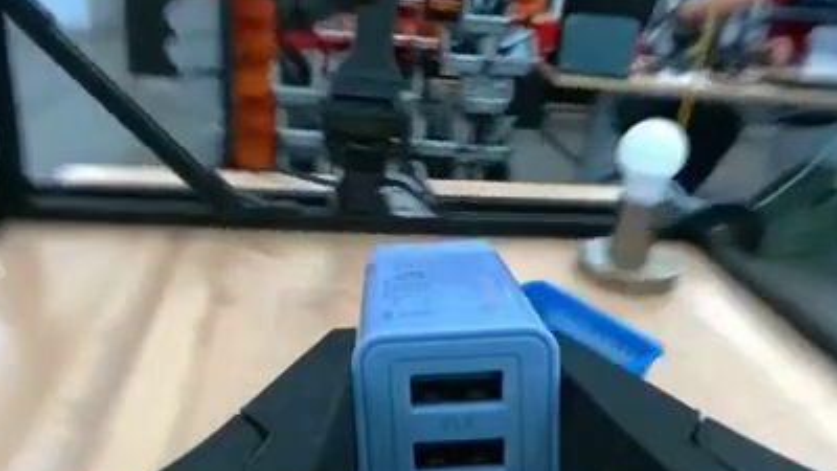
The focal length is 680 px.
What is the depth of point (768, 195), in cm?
263.6
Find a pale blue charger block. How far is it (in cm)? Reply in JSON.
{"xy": [457, 428], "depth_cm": 8.5}
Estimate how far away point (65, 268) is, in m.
0.597
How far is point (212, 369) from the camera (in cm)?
47.5
